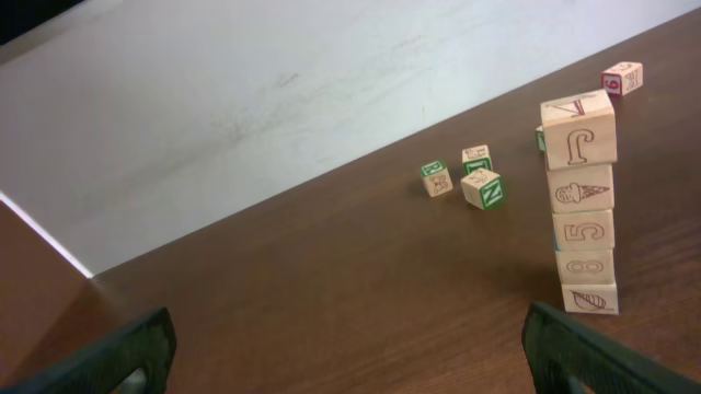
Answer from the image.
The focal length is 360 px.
alignment move for the block @ <577, 116>? Roughly is fine. right: 11 centimetres / up: 3 centimetres
How far does the TCP still need to travel forward to reach the level of the block @ <577, 116>? Roughly is fine. approximately 10 centimetres
left or right of the gripper, the green-marked cube @ <475, 154>? right
